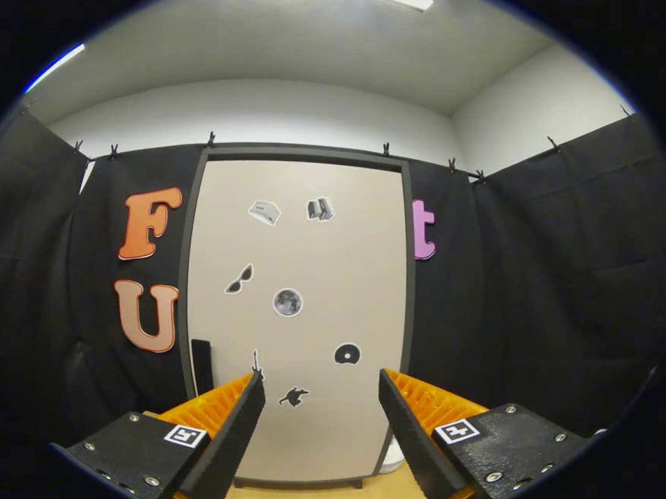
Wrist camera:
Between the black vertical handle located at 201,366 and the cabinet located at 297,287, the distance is 8 inches.
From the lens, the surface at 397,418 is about 4 inches away.
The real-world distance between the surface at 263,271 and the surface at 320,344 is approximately 6 inches.
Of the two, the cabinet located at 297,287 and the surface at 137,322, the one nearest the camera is the cabinet located at 297,287.
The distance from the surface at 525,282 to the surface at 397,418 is 43 inches.
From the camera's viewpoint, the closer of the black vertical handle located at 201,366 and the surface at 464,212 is the black vertical handle located at 201,366.
